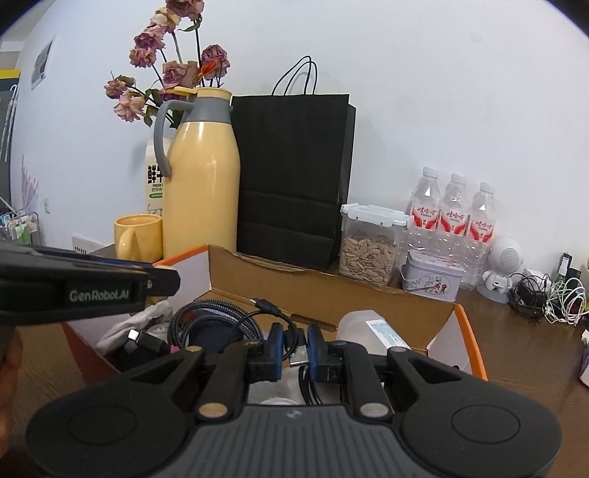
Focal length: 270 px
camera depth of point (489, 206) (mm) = 435
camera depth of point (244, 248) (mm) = 558
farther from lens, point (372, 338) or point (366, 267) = point (366, 267)
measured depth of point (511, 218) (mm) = 451
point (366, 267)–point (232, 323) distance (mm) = 295
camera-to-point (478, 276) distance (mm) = 477
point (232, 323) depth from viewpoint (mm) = 236
